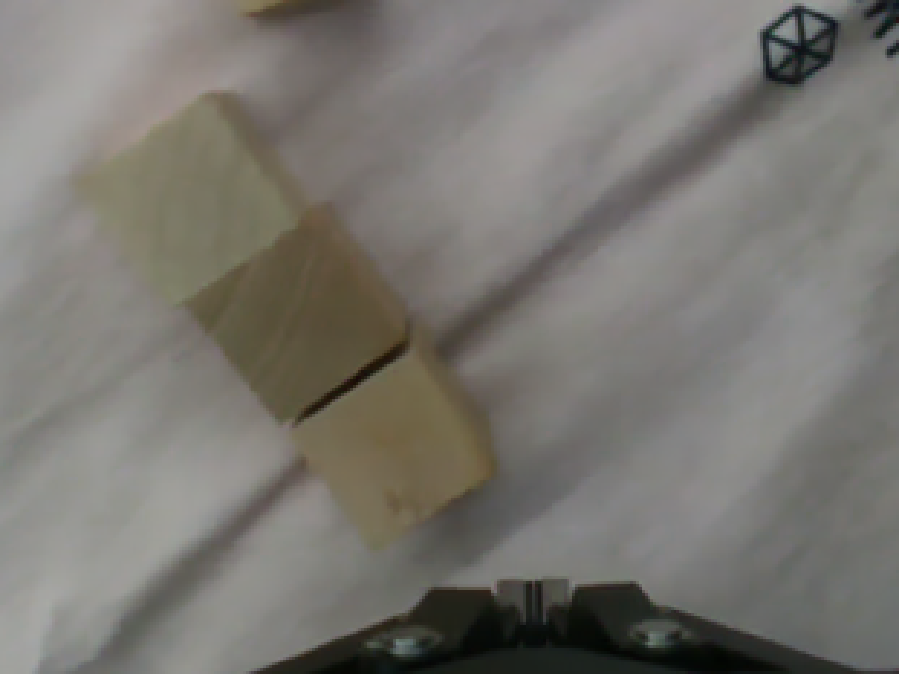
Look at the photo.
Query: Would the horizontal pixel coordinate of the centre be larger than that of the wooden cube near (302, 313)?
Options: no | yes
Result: yes
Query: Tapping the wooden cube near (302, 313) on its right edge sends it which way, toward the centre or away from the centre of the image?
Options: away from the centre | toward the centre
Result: away from the centre
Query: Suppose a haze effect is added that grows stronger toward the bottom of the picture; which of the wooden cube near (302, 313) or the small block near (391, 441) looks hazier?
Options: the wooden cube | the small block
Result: the small block
